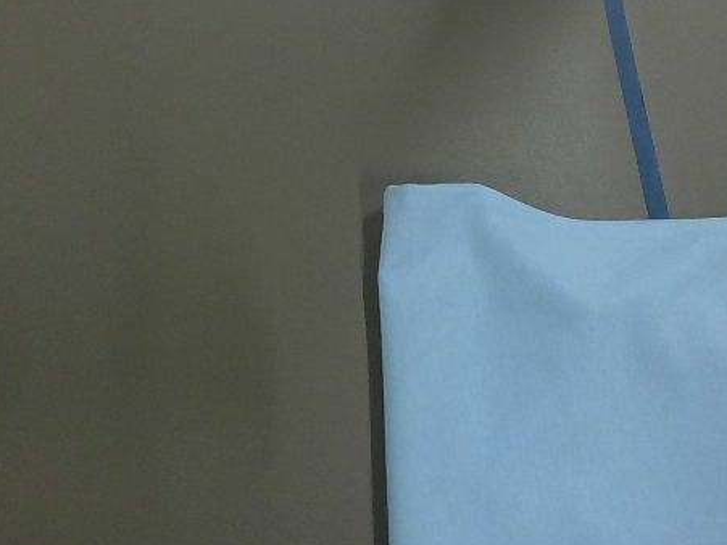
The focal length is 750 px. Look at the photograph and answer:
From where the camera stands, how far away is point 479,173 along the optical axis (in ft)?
1.072

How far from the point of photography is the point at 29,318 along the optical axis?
0.276 meters

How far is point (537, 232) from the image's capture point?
319 millimetres

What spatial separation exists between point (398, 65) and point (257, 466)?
18.4 cm

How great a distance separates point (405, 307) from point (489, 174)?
7.4 cm

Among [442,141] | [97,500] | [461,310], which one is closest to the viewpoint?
[97,500]

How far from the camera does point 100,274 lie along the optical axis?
0.285m

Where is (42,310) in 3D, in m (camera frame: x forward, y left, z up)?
(0.277, 0.119, -0.014)

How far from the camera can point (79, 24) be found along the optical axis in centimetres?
31.6

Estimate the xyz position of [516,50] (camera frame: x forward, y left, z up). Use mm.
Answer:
(349, -72, 104)

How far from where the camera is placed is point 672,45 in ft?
1.197

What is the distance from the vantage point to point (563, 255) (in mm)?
319

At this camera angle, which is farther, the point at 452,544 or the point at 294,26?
the point at 294,26

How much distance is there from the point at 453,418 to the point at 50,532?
0.482 feet

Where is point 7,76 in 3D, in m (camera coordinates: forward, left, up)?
(0.303, 0.147, 0.081)

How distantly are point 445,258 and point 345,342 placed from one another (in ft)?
0.176

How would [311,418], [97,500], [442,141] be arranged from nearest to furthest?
1. [97,500]
2. [311,418]
3. [442,141]

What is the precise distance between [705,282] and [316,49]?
0.199 metres

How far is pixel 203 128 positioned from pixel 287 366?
10.6 centimetres

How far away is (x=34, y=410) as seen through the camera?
0.266 m

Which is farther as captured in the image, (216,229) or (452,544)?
(216,229)

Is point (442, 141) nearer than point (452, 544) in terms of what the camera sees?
No

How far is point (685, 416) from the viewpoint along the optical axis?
0.305 meters
